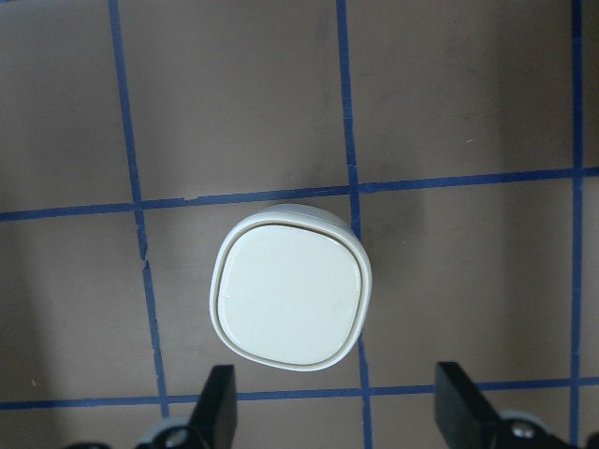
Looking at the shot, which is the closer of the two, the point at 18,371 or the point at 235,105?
the point at 235,105

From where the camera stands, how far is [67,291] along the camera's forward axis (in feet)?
1.682

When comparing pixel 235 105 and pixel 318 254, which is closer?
pixel 318 254

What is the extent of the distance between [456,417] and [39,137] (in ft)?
1.692

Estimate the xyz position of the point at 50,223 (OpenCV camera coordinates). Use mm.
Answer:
(-295, 2, 499)

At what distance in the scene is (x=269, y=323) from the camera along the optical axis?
35.9cm

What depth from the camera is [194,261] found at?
19.58 inches

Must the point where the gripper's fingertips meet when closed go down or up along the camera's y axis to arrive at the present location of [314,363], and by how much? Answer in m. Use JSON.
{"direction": "down", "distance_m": 0.060}

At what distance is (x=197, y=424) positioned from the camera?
0.113 metres

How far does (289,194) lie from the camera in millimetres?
479

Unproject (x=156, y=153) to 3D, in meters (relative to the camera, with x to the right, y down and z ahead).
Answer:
(-0.164, -0.075, 0.479)

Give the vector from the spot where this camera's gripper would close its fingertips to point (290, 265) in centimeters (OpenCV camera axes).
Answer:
(-2.3, -2.5, 19.0)

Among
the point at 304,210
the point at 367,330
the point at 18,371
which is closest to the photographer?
the point at 304,210

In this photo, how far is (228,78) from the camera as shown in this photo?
46.2cm

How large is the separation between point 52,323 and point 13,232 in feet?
0.385

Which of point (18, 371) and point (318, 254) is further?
point (18, 371)

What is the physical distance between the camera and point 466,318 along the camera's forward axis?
48.9 cm

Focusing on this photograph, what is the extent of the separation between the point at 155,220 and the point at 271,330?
0.215 m

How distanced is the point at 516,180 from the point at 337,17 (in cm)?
25.5

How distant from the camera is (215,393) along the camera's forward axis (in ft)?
0.424

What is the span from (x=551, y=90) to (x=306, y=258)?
318mm

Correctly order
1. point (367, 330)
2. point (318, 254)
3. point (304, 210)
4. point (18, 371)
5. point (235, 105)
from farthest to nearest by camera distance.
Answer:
point (18, 371), point (367, 330), point (235, 105), point (304, 210), point (318, 254)

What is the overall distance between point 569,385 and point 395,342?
0.206 m

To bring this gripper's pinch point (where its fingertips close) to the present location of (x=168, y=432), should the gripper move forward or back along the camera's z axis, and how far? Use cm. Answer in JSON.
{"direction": "back", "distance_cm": 5.3}

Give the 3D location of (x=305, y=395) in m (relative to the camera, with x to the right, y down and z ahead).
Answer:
(0.001, 0.207, 0.514)

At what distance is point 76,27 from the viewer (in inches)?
18.16

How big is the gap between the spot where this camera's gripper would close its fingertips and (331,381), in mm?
373
